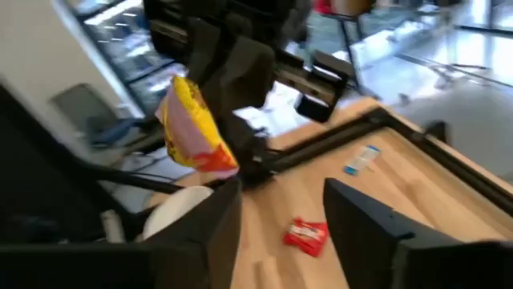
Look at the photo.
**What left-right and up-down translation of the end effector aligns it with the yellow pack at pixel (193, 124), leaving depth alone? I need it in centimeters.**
4.5 to the left, 1.9 up

